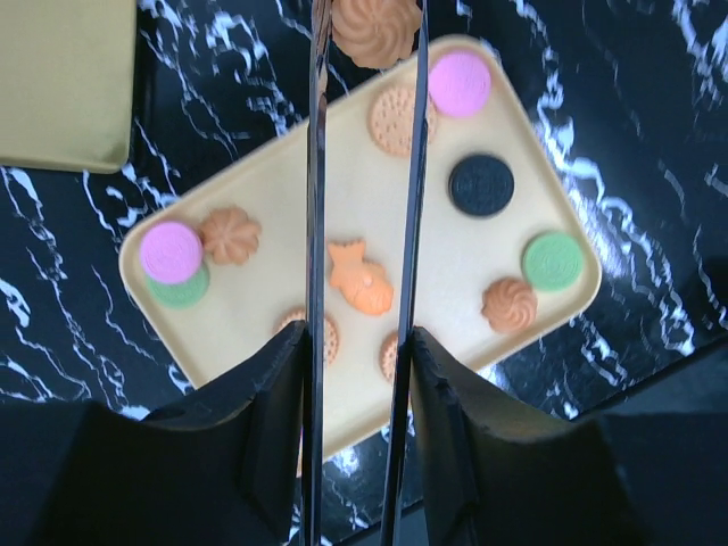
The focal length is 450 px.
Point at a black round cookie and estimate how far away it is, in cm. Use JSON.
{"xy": [481, 181], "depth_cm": 31.5}
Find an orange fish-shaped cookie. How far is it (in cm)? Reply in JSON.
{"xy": [360, 279], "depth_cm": 31.8}
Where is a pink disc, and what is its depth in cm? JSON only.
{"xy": [458, 82], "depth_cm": 30.9}
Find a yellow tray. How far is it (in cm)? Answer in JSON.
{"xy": [466, 253], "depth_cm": 33.2}
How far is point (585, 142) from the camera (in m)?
0.328
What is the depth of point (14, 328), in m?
0.331
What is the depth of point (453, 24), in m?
0.315
